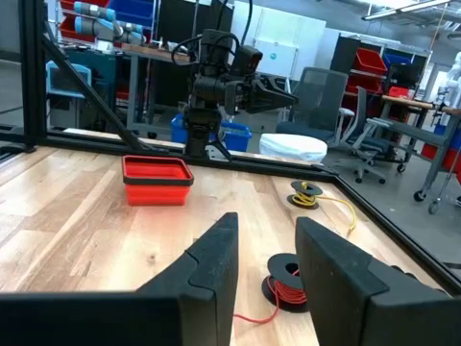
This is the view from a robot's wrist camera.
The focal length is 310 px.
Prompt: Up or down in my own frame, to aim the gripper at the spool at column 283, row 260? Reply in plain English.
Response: For pointing at the spool at column 283, row 260, the required vertical shift in the end effector's frame is down.

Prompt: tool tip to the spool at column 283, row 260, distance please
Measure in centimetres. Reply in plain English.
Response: Distance from the claw tips to the spool at column 283, row 260 is estimated at 28.6 centimeters.

